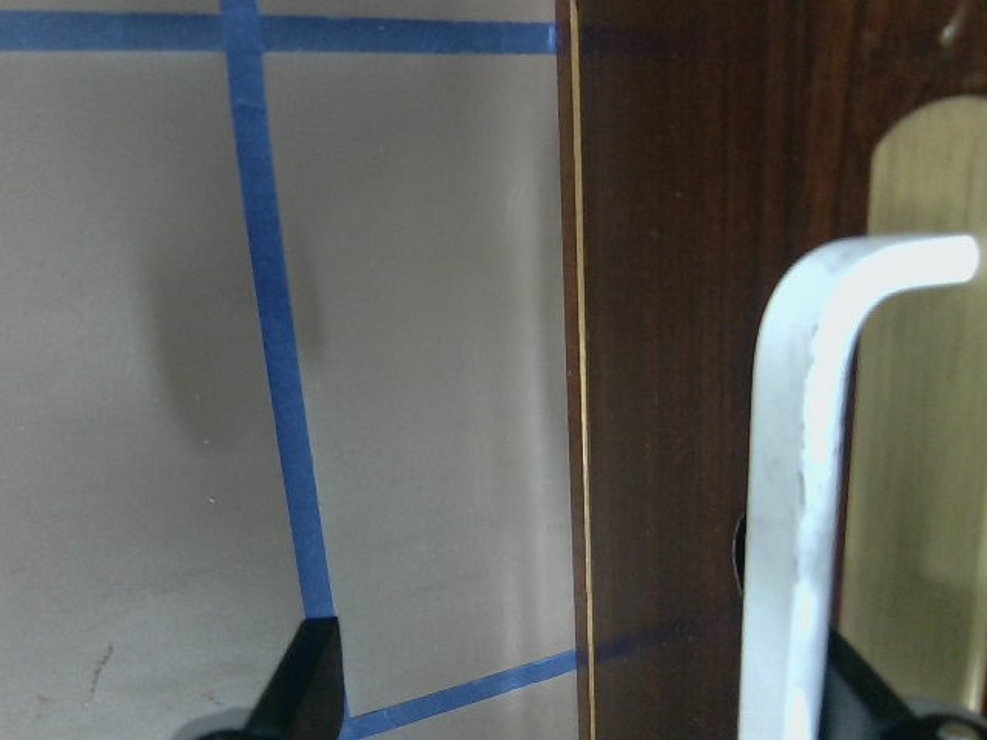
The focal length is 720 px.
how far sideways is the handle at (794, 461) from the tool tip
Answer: 38 mm right
